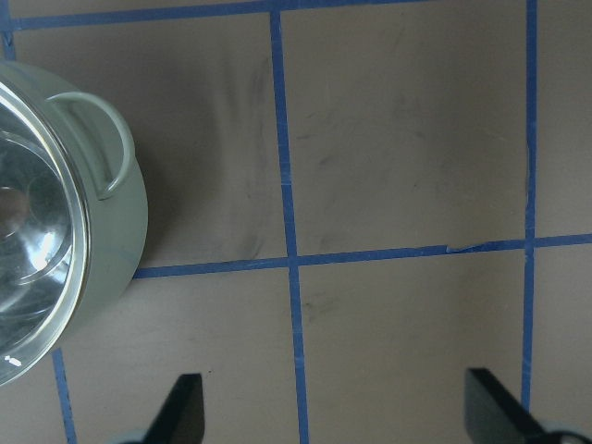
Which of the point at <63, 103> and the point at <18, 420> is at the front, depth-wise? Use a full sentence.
Of the two, the point at <63, 103> and the point at <18, 420>, the one nearest the camera is the point at <63, 103>.
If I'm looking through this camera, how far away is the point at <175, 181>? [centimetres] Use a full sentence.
From the viewpoint of this photo, the point at <175, 181> is 40.7 centimeters away.
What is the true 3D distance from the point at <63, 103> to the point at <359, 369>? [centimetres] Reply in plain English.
Straight-line distance, the point at <63, 103> to the point at <359, 369>: 35.7 centimeters.
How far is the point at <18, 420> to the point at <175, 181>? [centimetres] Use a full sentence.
A string stretched from the point at <18, 420> to the point at <175, 181> would measure 30.3 centimeters.
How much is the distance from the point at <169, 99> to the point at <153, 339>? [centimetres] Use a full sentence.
The distance separating the point at <169, 99> and the point at <153, 339> is roughly 23.7 centimeters.
